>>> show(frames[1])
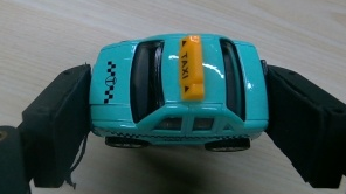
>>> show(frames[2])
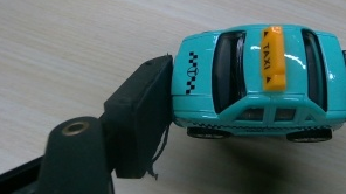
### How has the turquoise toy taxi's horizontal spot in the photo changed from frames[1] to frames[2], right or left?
right

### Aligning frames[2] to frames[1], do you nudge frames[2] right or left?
left

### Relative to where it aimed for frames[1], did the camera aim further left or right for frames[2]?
left

